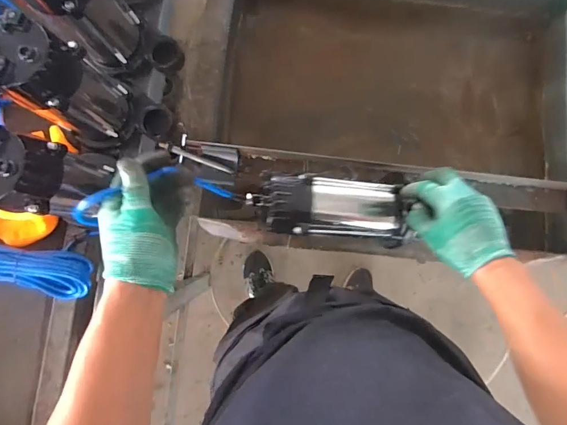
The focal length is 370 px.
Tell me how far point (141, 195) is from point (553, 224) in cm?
78.0

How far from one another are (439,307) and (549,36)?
3.049 ft

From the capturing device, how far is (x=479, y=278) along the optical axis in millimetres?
422

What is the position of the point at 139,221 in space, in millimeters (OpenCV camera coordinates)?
(-140, 7, 382)

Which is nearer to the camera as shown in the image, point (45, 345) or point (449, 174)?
point (449, 174)

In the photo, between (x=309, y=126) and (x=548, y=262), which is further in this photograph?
(x=309, y=126)

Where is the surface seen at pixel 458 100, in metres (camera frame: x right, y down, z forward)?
(0.400, -0.257, 0.812)

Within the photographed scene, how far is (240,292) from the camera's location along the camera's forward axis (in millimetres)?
1398

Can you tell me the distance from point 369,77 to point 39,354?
796 millimetres

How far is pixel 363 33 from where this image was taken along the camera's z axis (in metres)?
0.794

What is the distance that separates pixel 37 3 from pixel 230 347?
51.3 centimetres

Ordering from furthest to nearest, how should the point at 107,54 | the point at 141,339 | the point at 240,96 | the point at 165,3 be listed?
the point at 240,96 → the point at 165,3 → the point at 107,54 → the point at 141,339

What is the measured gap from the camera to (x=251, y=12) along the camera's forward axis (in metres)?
0.768

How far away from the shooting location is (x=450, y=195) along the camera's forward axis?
17.37 inches

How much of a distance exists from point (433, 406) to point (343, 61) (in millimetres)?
723

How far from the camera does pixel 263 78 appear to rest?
811 millimetres

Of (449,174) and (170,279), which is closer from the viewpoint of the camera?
(170,279)

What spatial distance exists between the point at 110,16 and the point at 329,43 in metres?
0.438

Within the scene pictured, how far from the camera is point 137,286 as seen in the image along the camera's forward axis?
379mm

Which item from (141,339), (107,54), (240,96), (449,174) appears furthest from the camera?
(240,96)

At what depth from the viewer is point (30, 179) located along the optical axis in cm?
41.6

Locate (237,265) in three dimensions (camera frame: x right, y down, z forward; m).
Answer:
(-0.162, 0.187, 1.391)

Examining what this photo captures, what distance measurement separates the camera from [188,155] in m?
0.630
